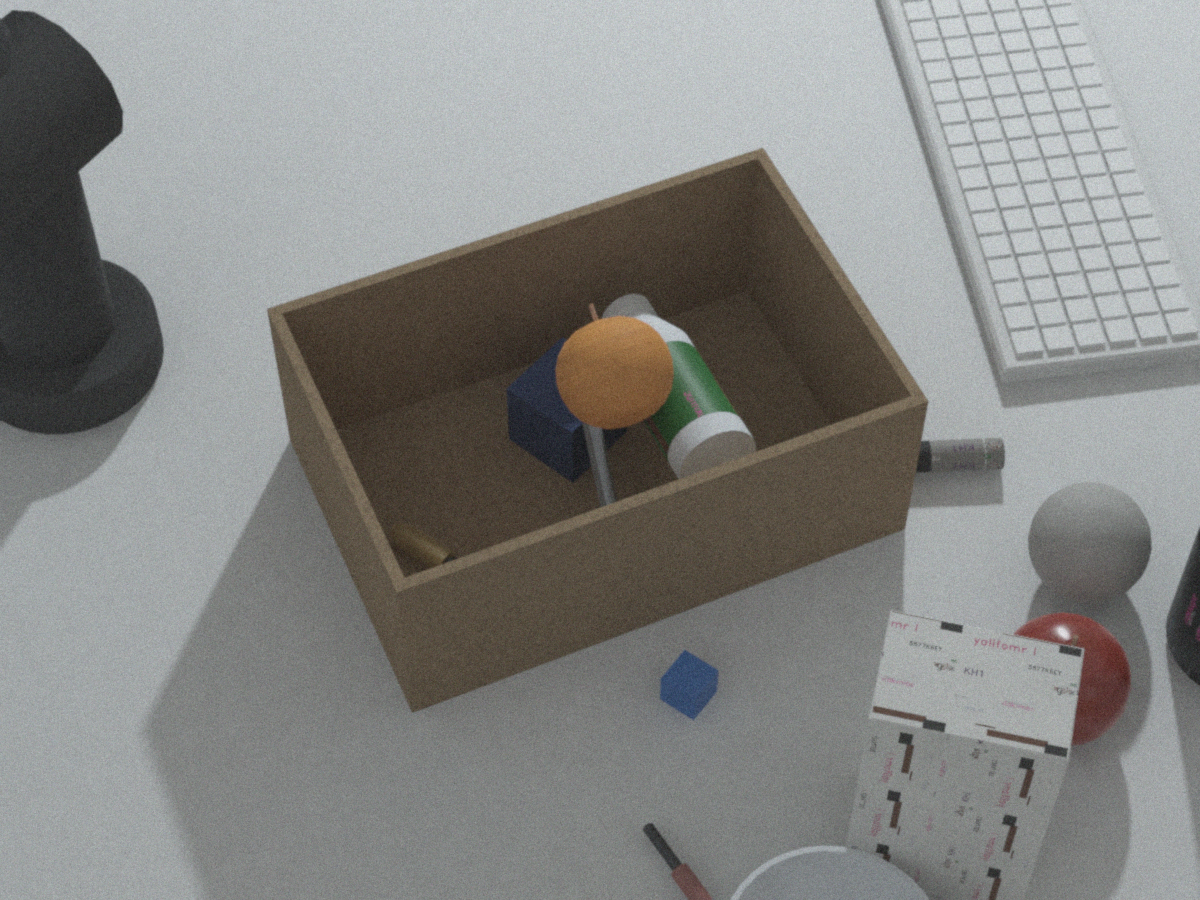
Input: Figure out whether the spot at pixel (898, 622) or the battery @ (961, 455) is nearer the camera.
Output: the spot at pixel (898, 622)
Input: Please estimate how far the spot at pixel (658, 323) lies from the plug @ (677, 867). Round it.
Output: about 0.3 m
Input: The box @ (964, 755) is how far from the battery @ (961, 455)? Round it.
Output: about 0.3 m
